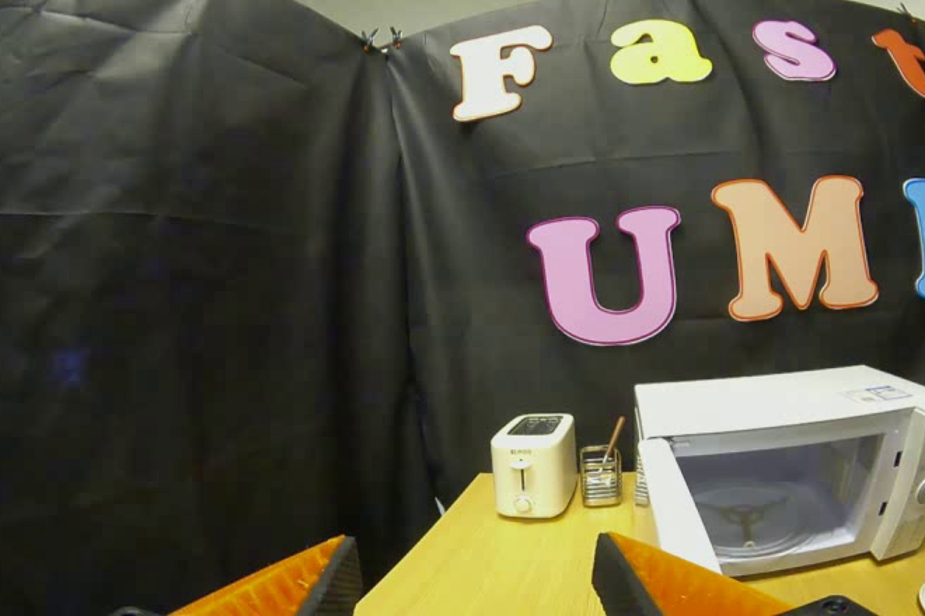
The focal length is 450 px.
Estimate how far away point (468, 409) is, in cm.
98.7
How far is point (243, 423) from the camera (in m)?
0.540
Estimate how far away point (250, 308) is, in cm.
57.5
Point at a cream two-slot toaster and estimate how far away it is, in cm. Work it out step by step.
Location: (531, 445)
Endpoints: (492, 469), (574, 463)
Span in pixels = √((574 − 492)² + (469 − 463)²) = 82 px
Actual span ≈ 13.3 cm
Distance from the camera = focal length × actual span / span in pixels = 450 × 13.3 / 82 = 73.0 cm
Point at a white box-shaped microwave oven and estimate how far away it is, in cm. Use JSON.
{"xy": [792, 464], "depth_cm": 53.0}
